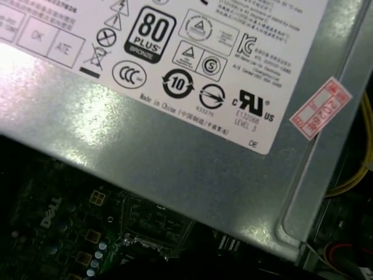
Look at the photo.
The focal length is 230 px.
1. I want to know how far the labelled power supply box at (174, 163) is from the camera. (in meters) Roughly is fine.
It's roughly 0.05 meters from the lens.
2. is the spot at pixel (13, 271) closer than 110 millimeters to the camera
no
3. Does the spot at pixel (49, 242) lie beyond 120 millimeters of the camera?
yes
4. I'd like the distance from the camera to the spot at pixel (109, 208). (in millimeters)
Roughly 187 millimeters.
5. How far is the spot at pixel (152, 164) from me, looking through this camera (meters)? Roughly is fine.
It's roughly 0.05 meters from the lens.
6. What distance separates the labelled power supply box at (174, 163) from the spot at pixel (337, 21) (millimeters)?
About 51 millimeters.
